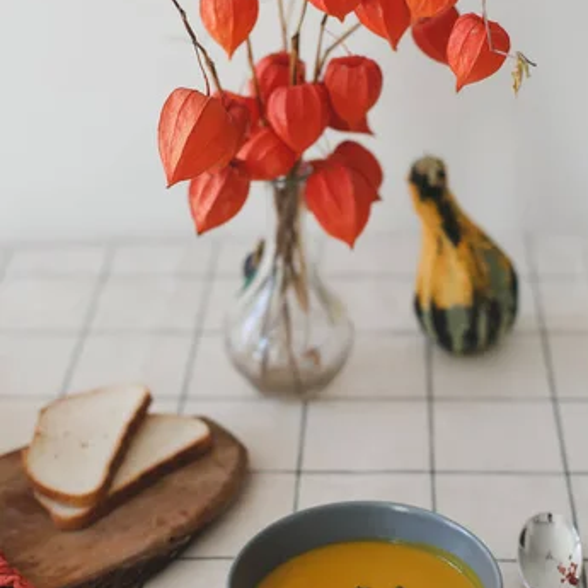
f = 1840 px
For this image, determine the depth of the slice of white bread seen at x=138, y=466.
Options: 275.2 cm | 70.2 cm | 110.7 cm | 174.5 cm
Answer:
110.7 cm
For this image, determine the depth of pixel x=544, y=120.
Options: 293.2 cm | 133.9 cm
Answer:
133.9 cm
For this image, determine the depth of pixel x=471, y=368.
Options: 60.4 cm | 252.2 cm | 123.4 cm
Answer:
123.4 cm
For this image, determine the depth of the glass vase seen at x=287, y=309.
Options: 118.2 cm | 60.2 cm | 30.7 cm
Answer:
118.2 cm
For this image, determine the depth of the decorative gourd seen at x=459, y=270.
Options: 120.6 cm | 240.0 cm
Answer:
120.6 cm
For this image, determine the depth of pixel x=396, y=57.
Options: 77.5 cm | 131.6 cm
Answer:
131.6 cm
